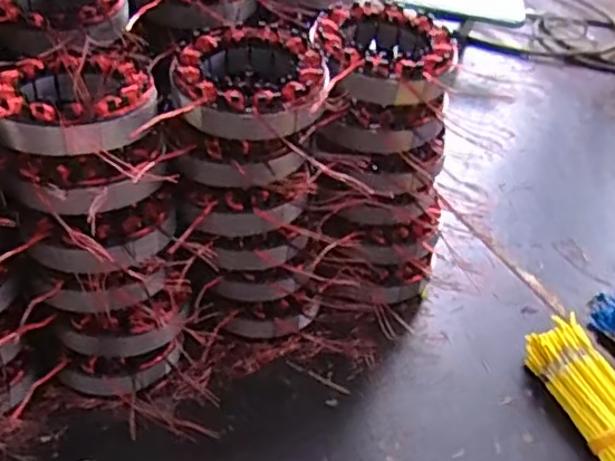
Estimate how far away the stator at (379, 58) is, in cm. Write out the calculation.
Edge pixels: (312, 42), (455, 42)
Actual span ≈ 8.8 cm
Span in pixels = 455 - 312 = 143 px
Focal length ≈ 690 px
Depth = focal length × actual span / span in pixels = 690 × 8.8 / 143 = 42.5 cm
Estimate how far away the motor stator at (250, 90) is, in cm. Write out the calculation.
Edge pixels: (170, 81), (329, 81)
Actual span ≈ 9.1 cm
Span in pixels = 329 - 170 = 159 px
Depth = focal length × actual span / span in pixels = 690 × 9.1 / 159 = 39.5 cm
